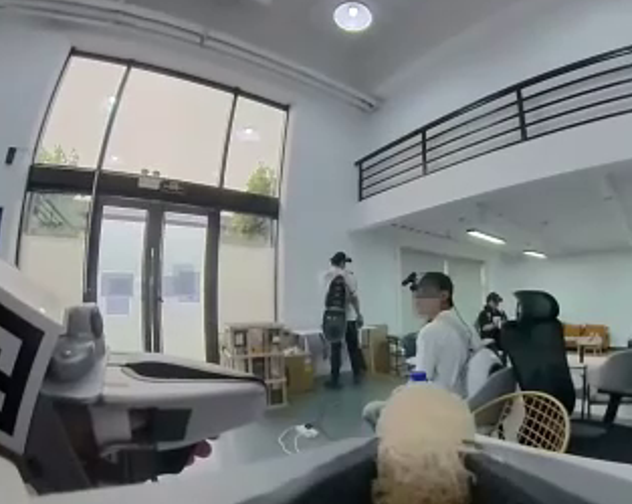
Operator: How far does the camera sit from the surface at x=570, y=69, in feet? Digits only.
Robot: 7.8
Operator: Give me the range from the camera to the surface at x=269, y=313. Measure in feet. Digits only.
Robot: 15.8
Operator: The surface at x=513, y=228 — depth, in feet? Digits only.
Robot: 15.8
